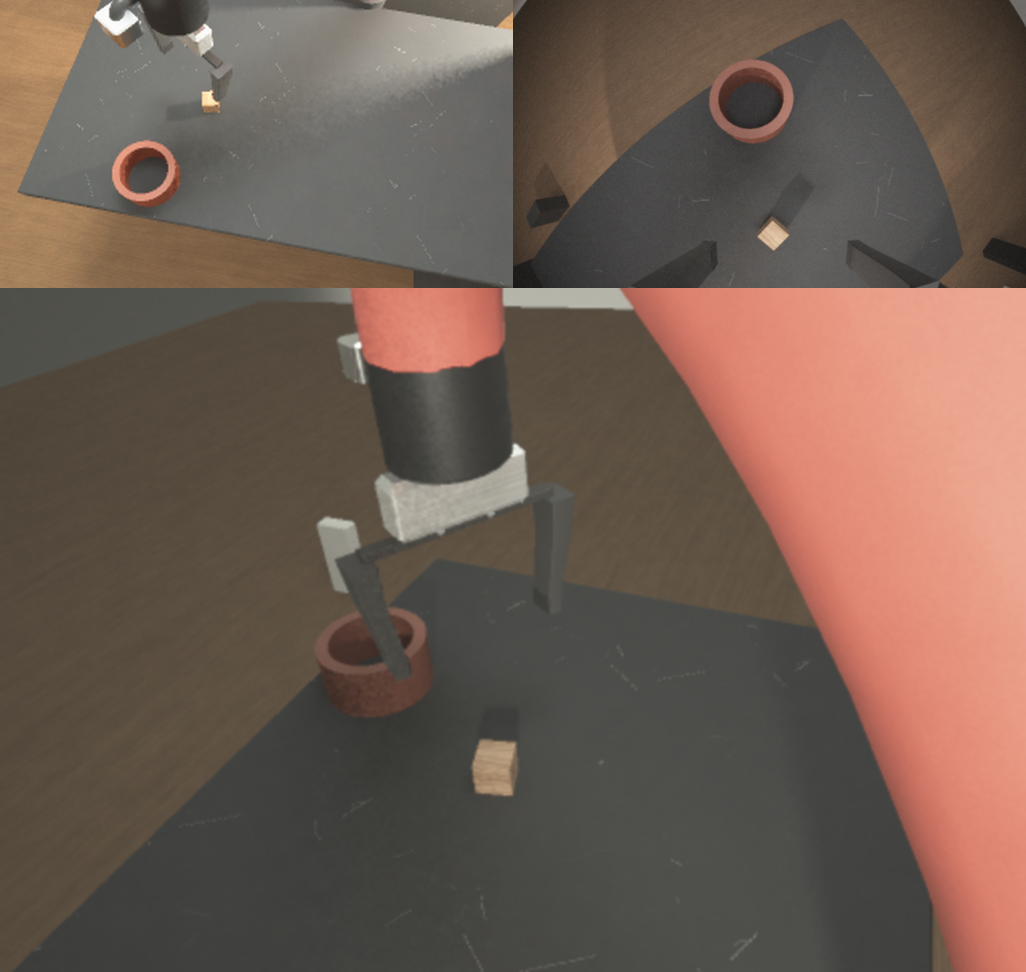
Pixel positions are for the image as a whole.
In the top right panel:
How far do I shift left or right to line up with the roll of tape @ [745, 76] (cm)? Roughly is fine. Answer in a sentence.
To be in line with the roll of tape @ [745, 76], the fingertips should slide 4 centimeters left.
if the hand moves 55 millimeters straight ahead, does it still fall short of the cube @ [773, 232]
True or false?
True.
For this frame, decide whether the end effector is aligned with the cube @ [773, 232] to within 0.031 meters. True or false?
True.
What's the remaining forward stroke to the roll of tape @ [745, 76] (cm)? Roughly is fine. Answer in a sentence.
Looking down the gripper's axis, the fingertips are behind the roll of tape @ [745, 76] by 10 centimeters.
